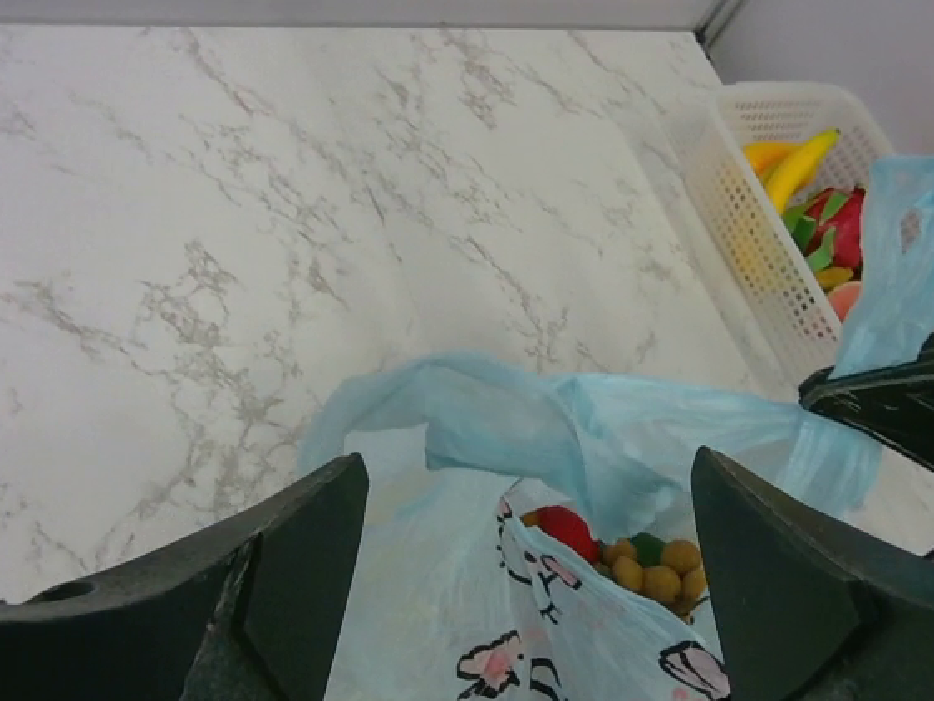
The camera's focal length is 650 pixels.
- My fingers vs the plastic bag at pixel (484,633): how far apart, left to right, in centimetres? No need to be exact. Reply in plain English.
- Measured left/right from the fingertips, the plastic bag at pixel (484,633) sits 2 cm to the left.
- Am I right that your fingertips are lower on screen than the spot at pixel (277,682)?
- No.
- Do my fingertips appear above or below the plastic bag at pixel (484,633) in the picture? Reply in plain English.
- In the picture, the fingertips are above the plastic bag at pixel (484,633).
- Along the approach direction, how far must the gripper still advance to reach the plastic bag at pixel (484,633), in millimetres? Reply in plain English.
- Projected onto the approach axis, the distance from the fingertips to the plastic bag at pixel (484,633) comes to 17 mm.
